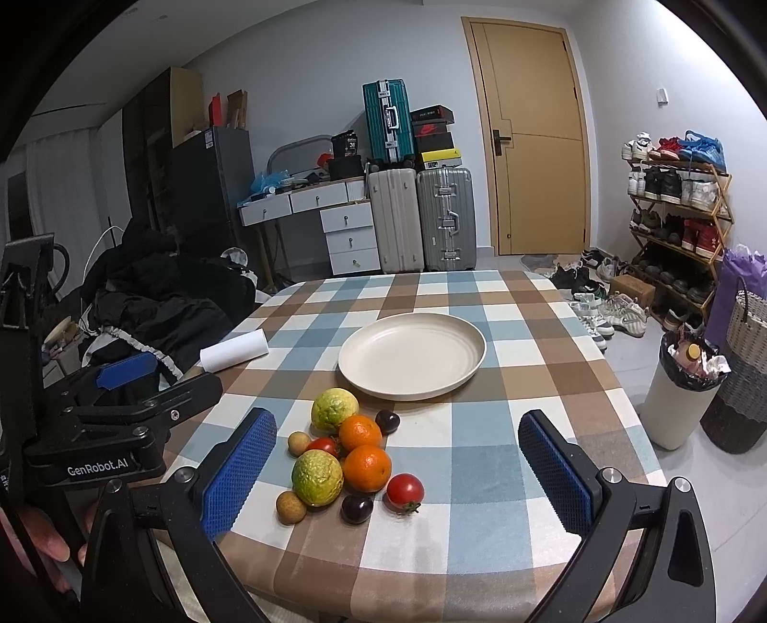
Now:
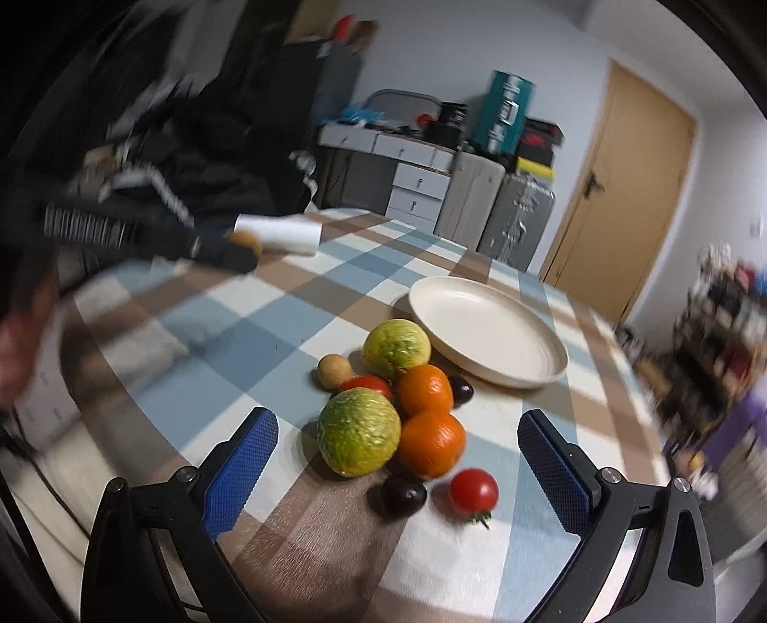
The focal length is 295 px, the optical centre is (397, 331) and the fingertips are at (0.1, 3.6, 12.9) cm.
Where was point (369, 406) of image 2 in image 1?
[311, 462]
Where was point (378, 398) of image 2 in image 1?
[317, 454]
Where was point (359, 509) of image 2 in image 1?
[337, 523]
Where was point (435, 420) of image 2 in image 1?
[358, 453]
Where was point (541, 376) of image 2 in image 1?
[466, 372]
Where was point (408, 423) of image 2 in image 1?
[345, 460]
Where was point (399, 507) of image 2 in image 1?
[356, 515]
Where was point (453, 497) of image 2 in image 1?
[391, 498]
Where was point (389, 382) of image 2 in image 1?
[331, 437]
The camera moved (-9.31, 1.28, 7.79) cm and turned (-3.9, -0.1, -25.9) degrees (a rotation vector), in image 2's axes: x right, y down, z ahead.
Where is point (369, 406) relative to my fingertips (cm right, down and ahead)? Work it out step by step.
Match in image 1: (311, 462)
Lens distortion: too large to triangulate
Depth by eye: about 14.7 cm
Right of the camera = (x - centre x) * depth / focal length = (369 - 397) * 14.7 / 295 = -1.4 cm
Down from the camera = (y - centre y) * depth / focal length = (406 - 331) * 14.7 / 295 = 3.7 cm
From the fingertips = (right, down, depth) - fingertips = (-1.4, 3.7, 14.7) - (0.1, 3.6, 12.9) = (-1.5, 0.1, 1.8) cm
Between the fingers? no
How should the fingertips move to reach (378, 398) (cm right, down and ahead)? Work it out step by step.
Match in image 1: (317, 454)
Lens distortion: too large to triangulate
Depth by eye: about 15.7 cm
Right of the camera = (x - centre x) * depth / focal length = (378 - 397) * 15.7 / 295 = -1.0 cm
Down from the camera = (y - centre y) * depth / focal length = (398 - 331) * 15.7 / 295 = 3.6 cm
From the fingertips = (right, down, depth) - fingertips = (-1.0, 3.6, 15.7) - (0.1, 3.6, 12.9) = (-1.1, 0.0, 2.8) cm
Between the fingers? no
